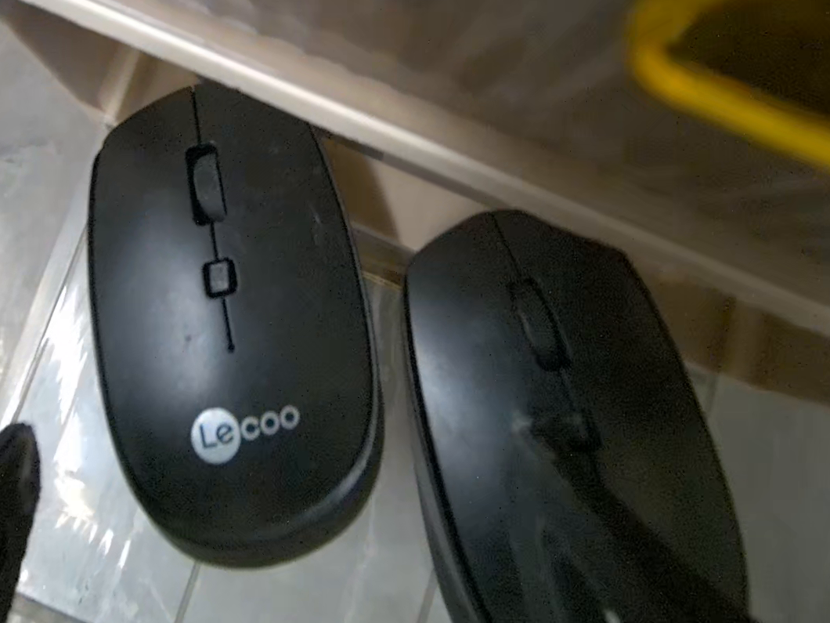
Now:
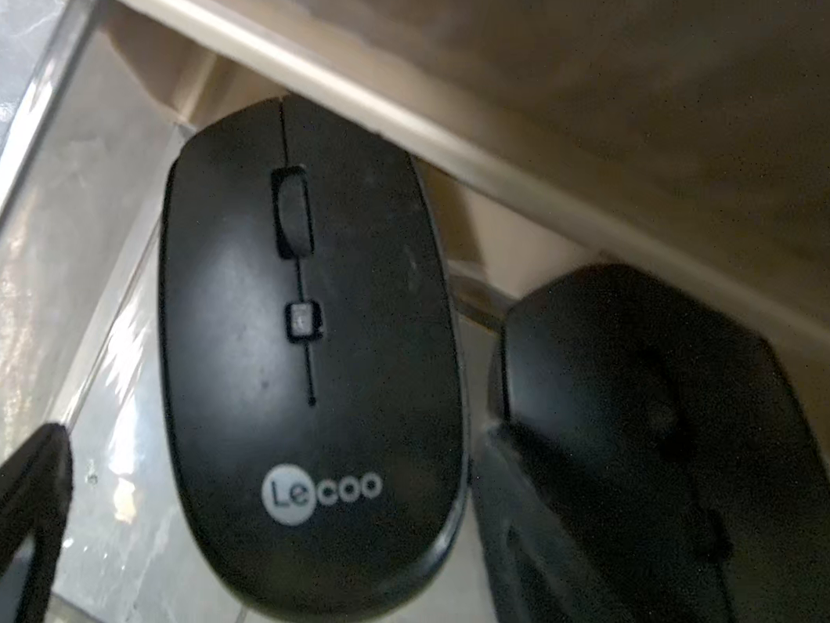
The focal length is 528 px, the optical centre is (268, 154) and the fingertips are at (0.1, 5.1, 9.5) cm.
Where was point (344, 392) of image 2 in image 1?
[260, 337]
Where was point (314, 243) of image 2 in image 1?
[226, 208]
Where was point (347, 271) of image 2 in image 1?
[257, 229]
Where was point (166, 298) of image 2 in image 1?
[95, 276]
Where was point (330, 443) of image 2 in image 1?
[250, 384]
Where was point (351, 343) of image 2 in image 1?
[264, 292]
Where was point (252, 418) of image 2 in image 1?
[178, 370]
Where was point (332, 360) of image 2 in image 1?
[247, 309]
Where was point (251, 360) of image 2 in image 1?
[175, 318]
